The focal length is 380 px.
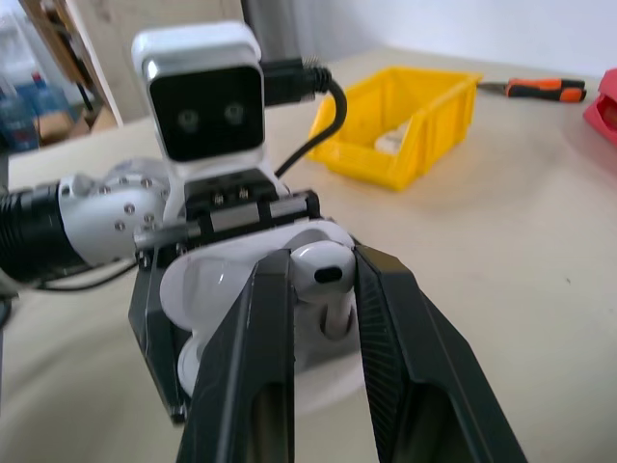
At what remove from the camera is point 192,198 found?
0.157m

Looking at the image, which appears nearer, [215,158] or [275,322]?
[275,322]

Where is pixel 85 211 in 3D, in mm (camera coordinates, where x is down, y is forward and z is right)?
(-12, 218, -126)

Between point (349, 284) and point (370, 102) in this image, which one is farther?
point (370, 102)

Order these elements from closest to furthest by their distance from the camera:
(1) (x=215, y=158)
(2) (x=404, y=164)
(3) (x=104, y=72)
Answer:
1. (1) (x=215, y=158)
2. (2) (x=404, y=164)
3. (3) (x=104, y=72)

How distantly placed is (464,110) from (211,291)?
42.0cm

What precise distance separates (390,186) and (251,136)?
26.5 cm

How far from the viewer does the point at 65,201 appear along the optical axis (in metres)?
0.217

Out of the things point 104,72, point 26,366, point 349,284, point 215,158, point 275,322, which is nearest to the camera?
point 275,322

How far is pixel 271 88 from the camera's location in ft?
0.550

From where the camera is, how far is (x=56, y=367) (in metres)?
0.259

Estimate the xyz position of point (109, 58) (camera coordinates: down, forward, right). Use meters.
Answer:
(-0.429, 0.927, -0.478)

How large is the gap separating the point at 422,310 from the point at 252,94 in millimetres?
111

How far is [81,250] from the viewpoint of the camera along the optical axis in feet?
0.733

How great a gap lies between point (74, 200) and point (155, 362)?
147 mm

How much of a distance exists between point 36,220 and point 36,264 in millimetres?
28

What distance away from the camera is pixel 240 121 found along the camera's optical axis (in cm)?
15.3

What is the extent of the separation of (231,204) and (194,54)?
56mm

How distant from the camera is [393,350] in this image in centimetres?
6.3

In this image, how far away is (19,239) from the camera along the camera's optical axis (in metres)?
0.213

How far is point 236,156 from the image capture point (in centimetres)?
16.6

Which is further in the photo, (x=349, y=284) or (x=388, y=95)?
(x=388, y=95)

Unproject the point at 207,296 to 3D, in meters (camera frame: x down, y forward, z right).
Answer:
(0.018, 0.107, -0.027)
